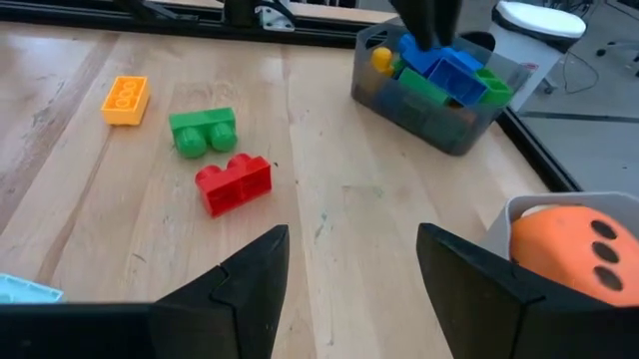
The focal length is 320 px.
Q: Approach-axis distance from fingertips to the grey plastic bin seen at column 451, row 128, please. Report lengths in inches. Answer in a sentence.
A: Projected onto the approach axis, the distance from the fingertips to the grey plastic bin seen at column 451, row 128 comes to 11.0 inches.
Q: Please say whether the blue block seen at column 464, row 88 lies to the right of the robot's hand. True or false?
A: True
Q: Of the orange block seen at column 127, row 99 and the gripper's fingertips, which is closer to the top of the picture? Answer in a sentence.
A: The orange block seen at column 127, row 99 is nearer the top of the picture than the gripper's fingertips.
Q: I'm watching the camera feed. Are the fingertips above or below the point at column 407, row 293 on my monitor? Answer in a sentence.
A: In the photo, the fingertips are above the point at column 407, row 293.
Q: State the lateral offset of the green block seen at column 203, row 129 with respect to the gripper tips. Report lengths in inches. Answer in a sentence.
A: The left/right gap between the gripper fingers and the green block seen at column 203, row 129 measures 5.1 inches left.
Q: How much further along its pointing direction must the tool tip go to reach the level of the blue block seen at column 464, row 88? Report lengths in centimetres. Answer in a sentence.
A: Projected onto the approach axis, the distance from the fingertips to the blue block seen at column 464, row 88 comes to 29.7 centimetres.
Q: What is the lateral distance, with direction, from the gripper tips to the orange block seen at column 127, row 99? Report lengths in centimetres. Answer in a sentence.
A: The lateral move that lines the hand up with the orange block seen at column 127, row 99 is 21.9 centimetres left.
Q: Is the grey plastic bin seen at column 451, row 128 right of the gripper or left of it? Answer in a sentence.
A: The lateral correction needed for the grey plastic bin seen at column 451, row 128 is to the right.
